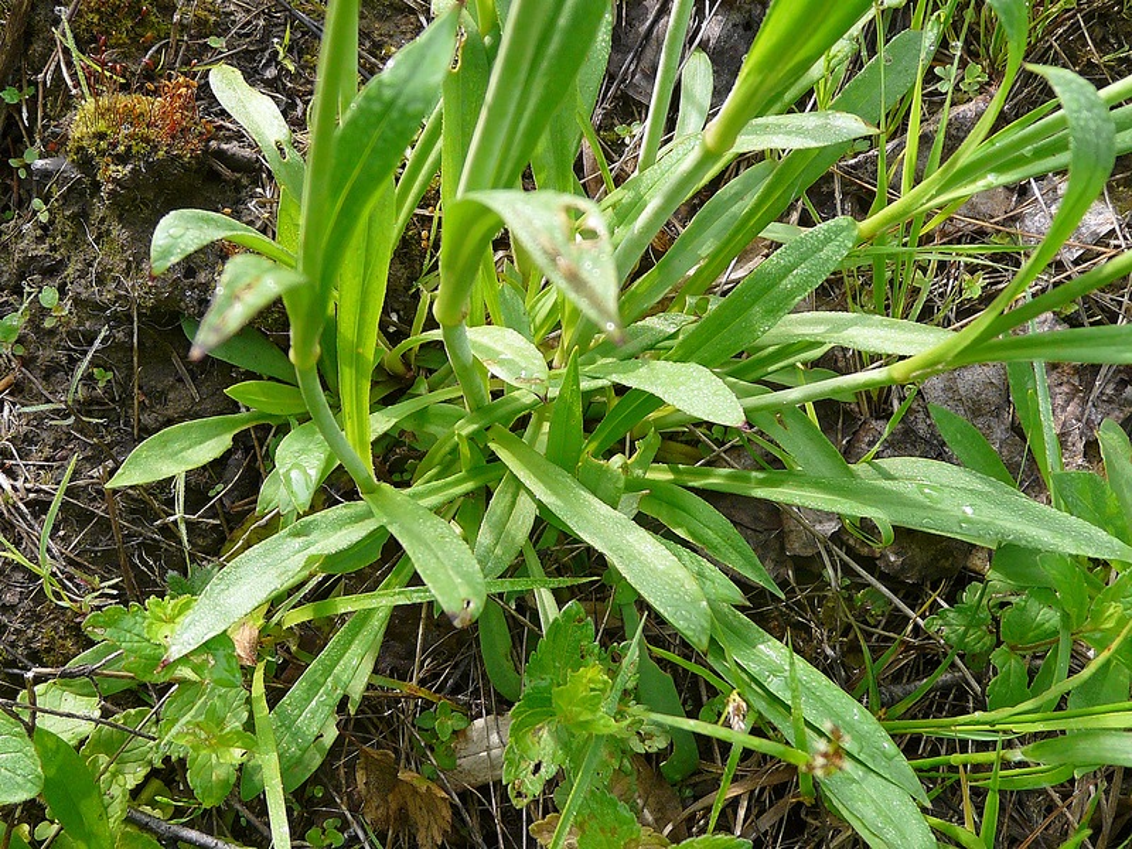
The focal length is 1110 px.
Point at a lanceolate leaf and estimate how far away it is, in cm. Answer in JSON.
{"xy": [378, 139], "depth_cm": 25.2}
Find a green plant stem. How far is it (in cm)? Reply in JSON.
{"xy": [732, 737], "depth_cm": 29.6}
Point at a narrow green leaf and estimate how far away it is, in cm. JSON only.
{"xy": [364, 317], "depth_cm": 34.2}
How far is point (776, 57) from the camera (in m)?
0.269
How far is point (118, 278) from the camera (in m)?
0.398
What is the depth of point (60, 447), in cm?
40.3
